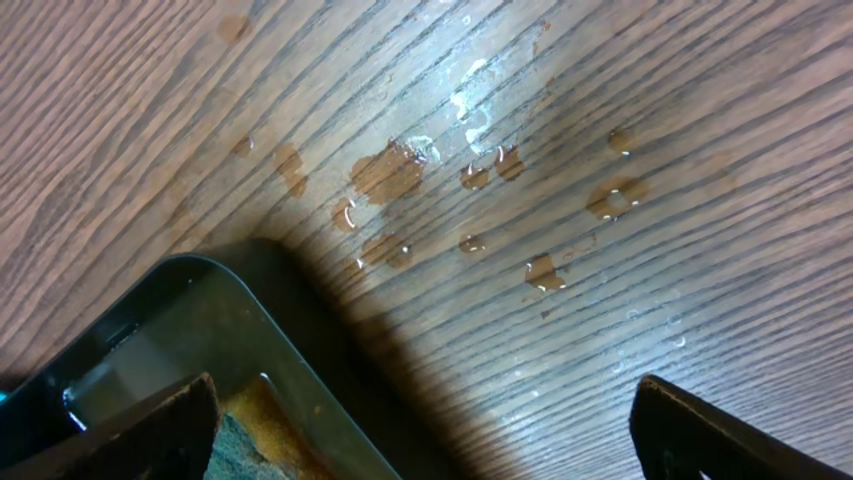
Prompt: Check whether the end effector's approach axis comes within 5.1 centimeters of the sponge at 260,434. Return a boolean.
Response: false

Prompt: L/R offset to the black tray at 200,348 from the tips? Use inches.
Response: left 4 inches

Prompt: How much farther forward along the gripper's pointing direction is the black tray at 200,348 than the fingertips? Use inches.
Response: roughly 4 inches

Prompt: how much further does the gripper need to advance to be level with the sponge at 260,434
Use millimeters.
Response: roughly 67 millimeters

